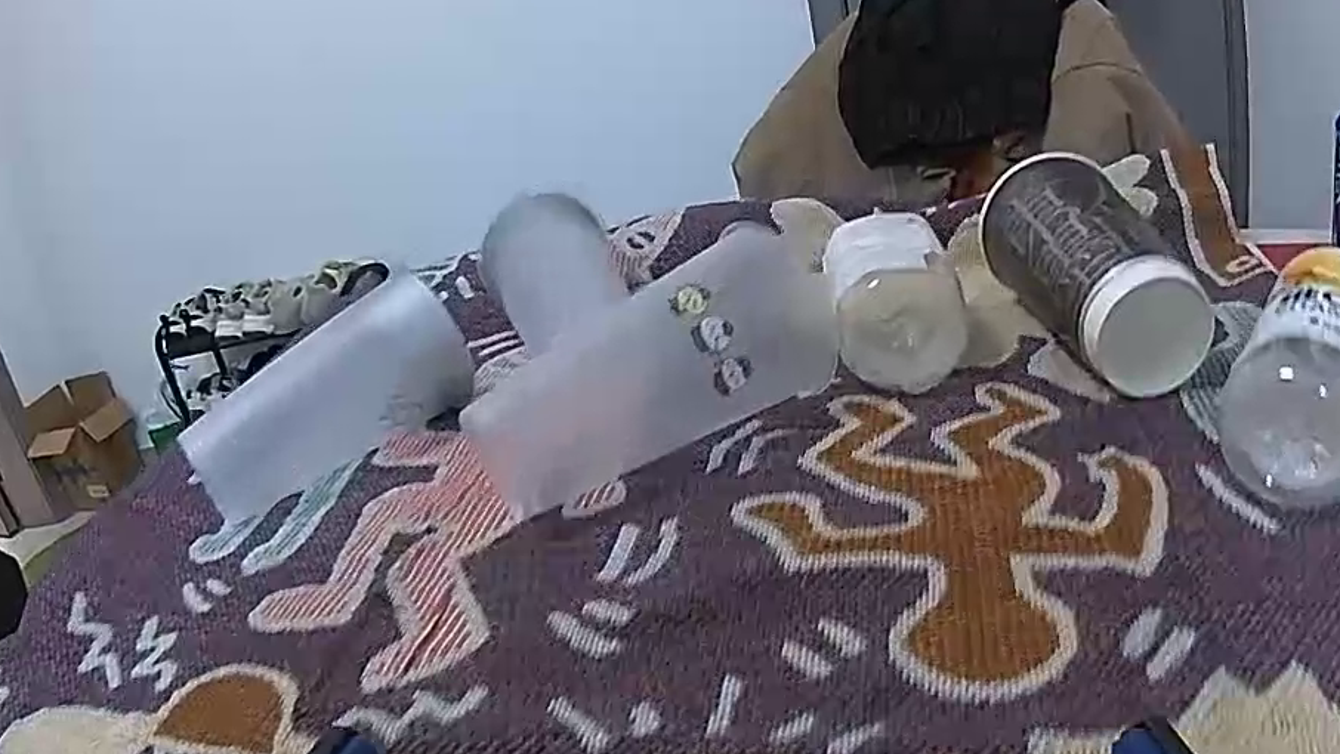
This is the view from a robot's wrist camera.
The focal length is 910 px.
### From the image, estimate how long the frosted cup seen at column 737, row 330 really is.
16.2cm.

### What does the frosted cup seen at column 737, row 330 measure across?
6.5cm.

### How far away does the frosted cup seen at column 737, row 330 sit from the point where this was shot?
37.7cm.

